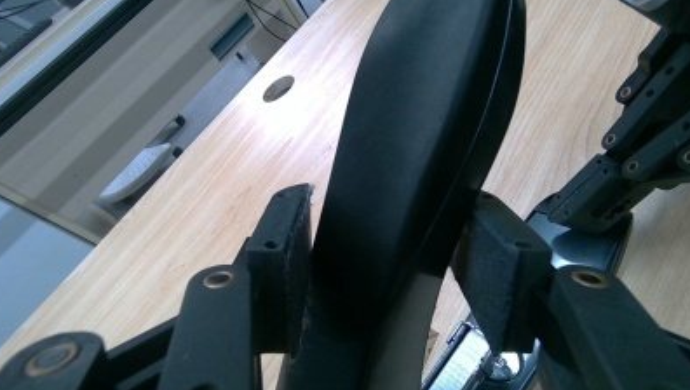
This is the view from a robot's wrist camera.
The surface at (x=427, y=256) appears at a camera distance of 8.3 cm.
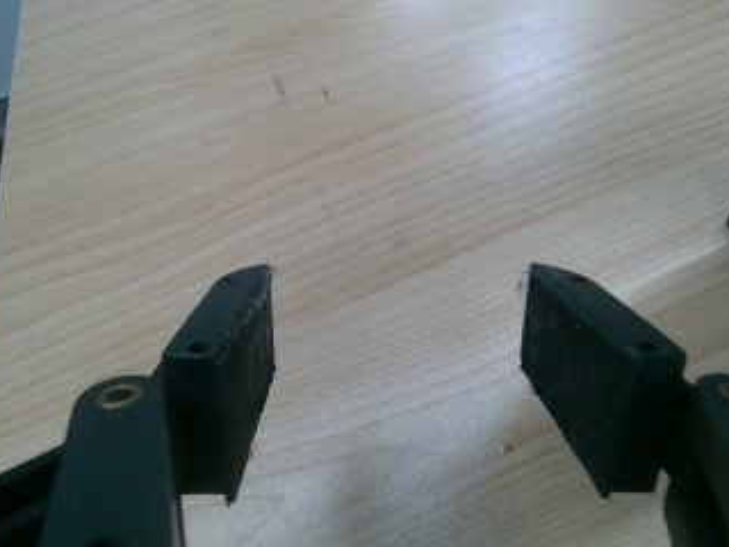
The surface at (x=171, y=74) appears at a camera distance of 27.5 cm.
